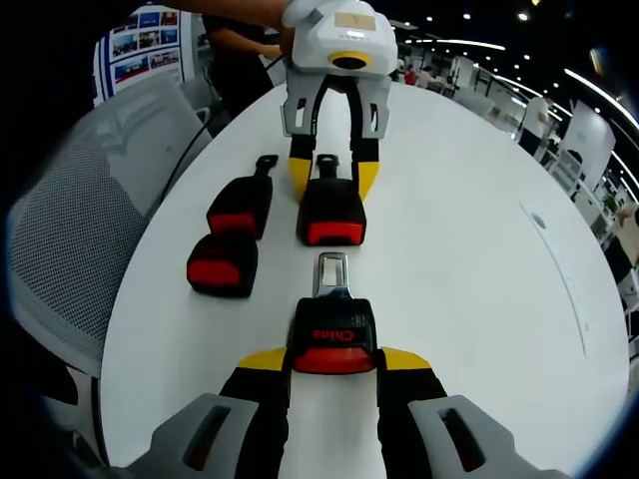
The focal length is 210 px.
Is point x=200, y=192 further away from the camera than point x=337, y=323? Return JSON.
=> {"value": true}
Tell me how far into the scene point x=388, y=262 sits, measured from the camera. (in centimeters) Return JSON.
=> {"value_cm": 18.5}
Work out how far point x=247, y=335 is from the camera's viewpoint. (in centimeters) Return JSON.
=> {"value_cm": 14.0}
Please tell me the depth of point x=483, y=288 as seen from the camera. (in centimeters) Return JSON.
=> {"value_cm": 17.0}
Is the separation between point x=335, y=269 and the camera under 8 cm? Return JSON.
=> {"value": false}
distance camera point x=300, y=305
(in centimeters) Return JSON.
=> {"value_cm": 12.6}
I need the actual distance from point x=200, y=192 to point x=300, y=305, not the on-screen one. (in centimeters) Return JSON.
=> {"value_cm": 21.7}
